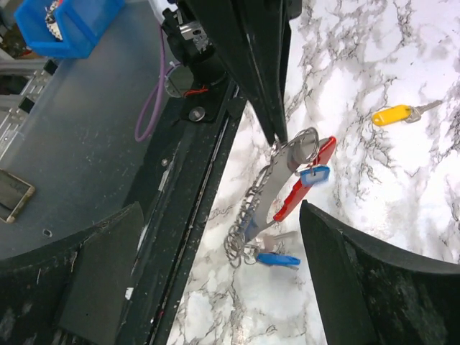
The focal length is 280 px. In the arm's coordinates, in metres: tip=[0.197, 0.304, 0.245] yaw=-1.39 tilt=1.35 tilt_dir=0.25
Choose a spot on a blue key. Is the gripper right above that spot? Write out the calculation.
Blue key: pixel (272, 259)
Spot straight below the gripper: (278, 271)
Gap right in the picture: about -0.006 m
Gap up in the picture: about 0.012 m
Picture right, in the arm's axes = (cos(yaw), sin(yaw)) = (cos(-1.39), sin(-1.39)) = (0.180, -0.984)
Picture up, in the arm's axes = (-sin(yaw), cos(yaw)) = (0.984, 0.180)
Move = gap right * picture right + gap up * picture up = -0.006 * (0.180, -0.984) + 0.012 * (0.984, 0.180) = (0.011, 0.008) m
New position = tip + move = (0.197, 0.304) + (0.011, 0.008) = (0.208, 0.312) m
Length of the move = sqrt(0.011^2 + 0.008^2) = 0.014 m
Lined up (within 0.02 m)? 0.014 < 0.02, so yes
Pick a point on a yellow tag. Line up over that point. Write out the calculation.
Yellow tag: pixel (398, 113)
Spot straight below the gripper: (278, 271)
Gap right in the picture: about 0.181 m
Gap up in the picture: about 0.196 m
Picture right, in the arm's axes = (cos(yaw), sin(yaw)) = (cos(-1.39), sin(-1.39)) = (0.180, -0.984)
Picture up, in the arm's axes = (-sin(yaw), cos(yaw)) = (0.984, 0.180)
Move = gap right * picture right + gap up * picture up = 0.181 * (0.180, -0.984) + 0.196 * (0.984, 0.180) = (0.225, -0.143) m
New position = tip + move = (0.197, 0.304) + (0.225, -0.143) = (0.422, 0.161) m
Length of the move = sqrt(0.225^2 + (-0.143)^2) = 0.267 m
Lined up before the move (within 0.02 m)? 0.267 >= 0.02, so no
